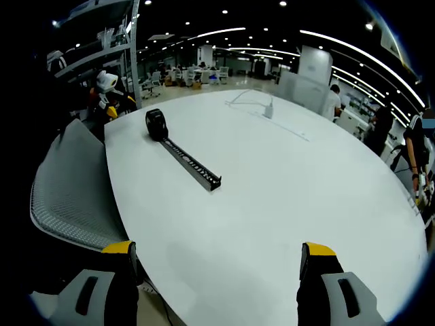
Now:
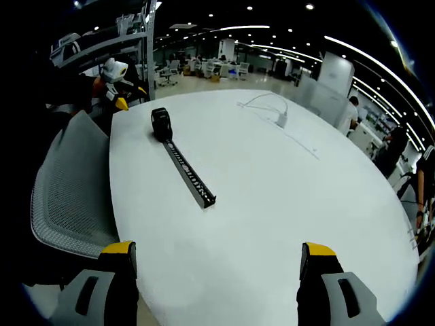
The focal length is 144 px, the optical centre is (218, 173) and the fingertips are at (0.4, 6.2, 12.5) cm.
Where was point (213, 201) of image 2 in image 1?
[219, 183]
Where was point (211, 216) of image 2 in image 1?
[217, 198]
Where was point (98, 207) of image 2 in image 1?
[100, 203]
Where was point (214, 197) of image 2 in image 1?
[219, 179]
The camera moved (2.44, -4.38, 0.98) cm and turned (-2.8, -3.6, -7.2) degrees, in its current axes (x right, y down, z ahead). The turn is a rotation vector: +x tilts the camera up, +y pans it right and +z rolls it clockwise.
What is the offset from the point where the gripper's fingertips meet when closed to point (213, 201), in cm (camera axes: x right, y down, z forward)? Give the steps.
Same point in image 1: (219, 183)
Lens distortion: small
Without the rotation = (219, 183) rotated by (2.8, 3.6, 7.2) degrees = (227, 177)
Disparity in y = 177 - 201 = -24 px
Pixels from centre = 177 - 173 = 4 px
Depth = (focal length × move down - pixels from centre × move ahead) / disparity = (144 × (-4.38) - 4 × 0.98) / (-24) = (-630.72 - 3.92) / (-24) = -634.64 / (-24) = 26.4 cm
Right of the camera ≈ -0.9 cm
Down from the camera ≈ 5.4 cm
From the fingertips = (right, down, depth) - fingertips = (-0.9, 5.4, 26.4) - (0.4, 6.2, 12.5) = (-1.3, -0.8, 13.9) cm
Is that point where the fingertips would close? no
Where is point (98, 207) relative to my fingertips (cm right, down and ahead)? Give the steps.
Same point in image 1: (100, 203)
Lens distortion: too large to triangulate
Depth by eye ≈ 20.6 cm
Right of the camera ≈ -23.8 cm
Down from the camera ≈ 6.8 cm
From the fingertips = (right, down, depth) - fingertips = (-23.8, 6.8, 20.6) - (0.4, 6.2, 12.5) = (-24.2, 0.6, 8.1) cm
Is that point where the fingertips would close? no
